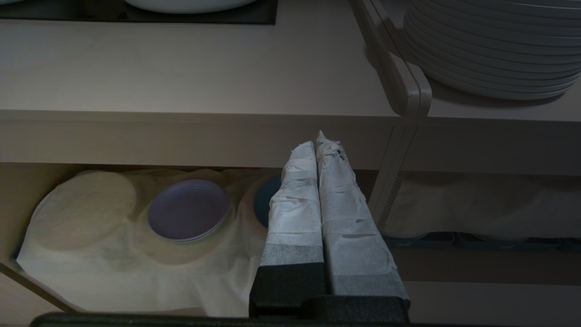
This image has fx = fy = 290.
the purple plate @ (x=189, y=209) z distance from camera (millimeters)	740
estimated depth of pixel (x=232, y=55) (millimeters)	436
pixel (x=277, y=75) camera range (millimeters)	400
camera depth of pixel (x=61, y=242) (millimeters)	676
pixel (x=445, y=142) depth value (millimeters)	385
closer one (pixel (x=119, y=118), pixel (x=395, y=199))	pixel (x=119, y=118)
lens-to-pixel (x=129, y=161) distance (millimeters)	410
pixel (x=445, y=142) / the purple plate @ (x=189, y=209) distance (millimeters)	602
